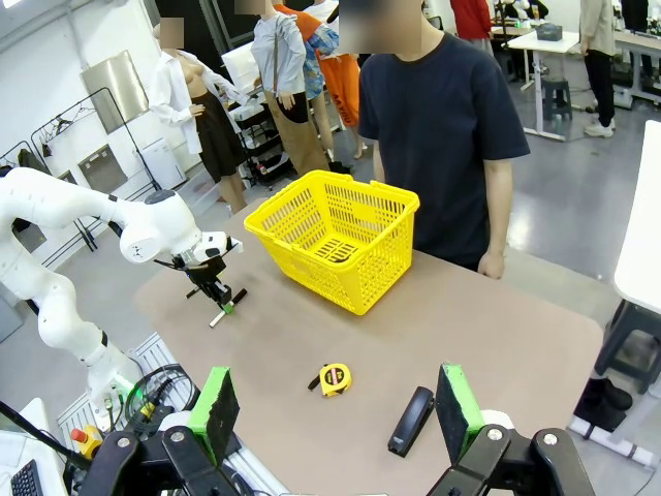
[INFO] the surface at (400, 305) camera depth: 801 mm
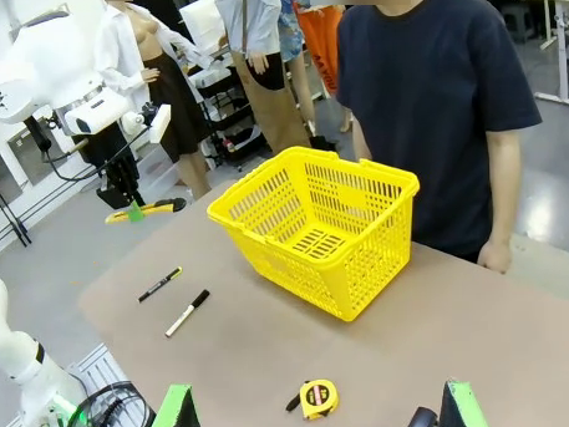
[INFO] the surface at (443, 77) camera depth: 793 mm
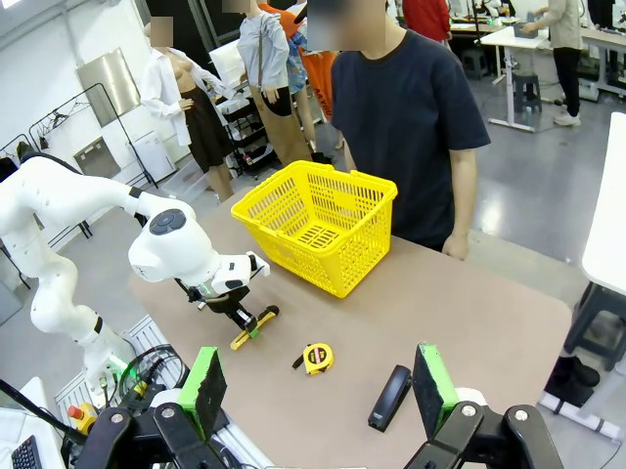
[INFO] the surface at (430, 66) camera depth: 711 mm
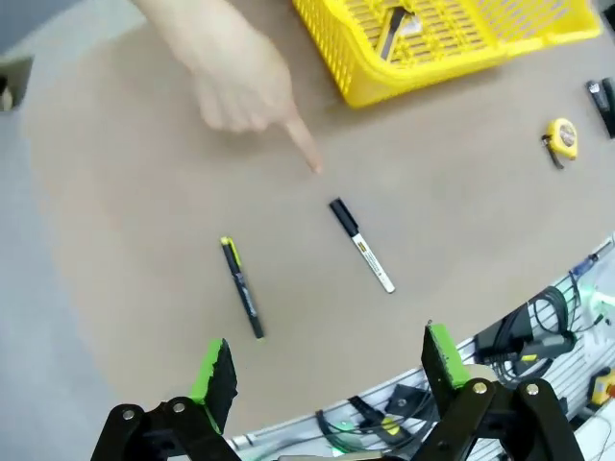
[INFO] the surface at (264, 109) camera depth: 296 mm
